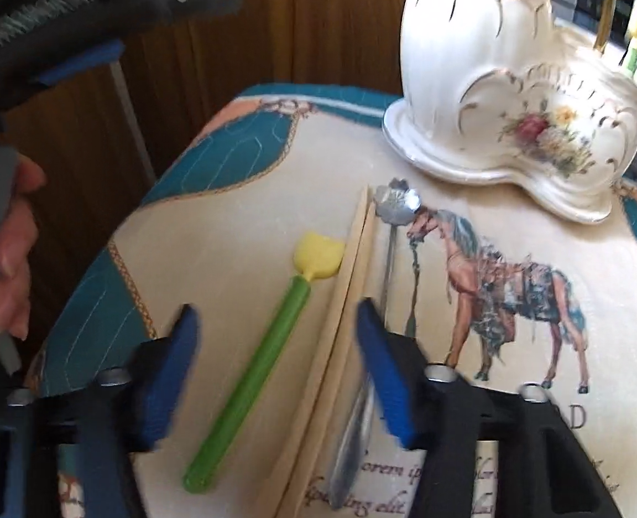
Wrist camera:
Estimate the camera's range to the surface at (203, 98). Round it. About 45 centimetres from the camera.
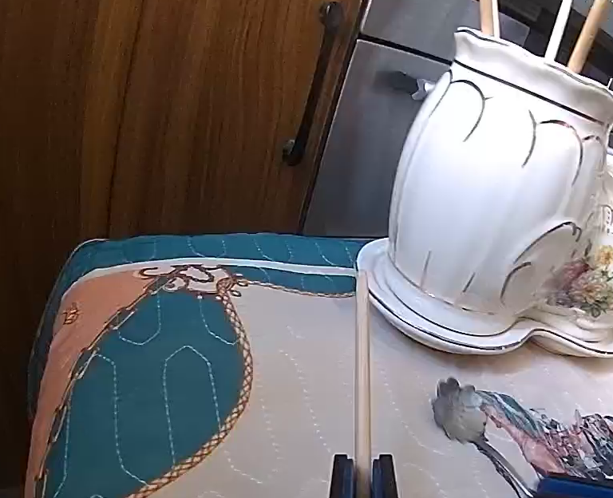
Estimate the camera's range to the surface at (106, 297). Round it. About 22 centimetres from the camera.
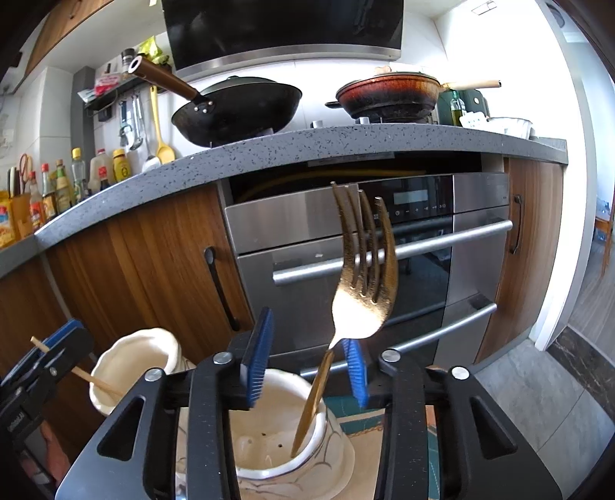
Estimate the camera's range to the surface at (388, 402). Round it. About 6 centimetres from the camera.
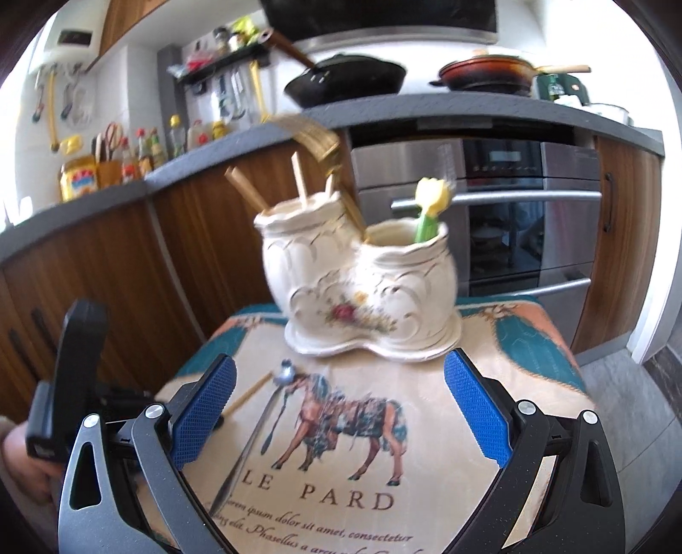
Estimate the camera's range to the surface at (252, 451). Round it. About 17 centimetres from the camera.
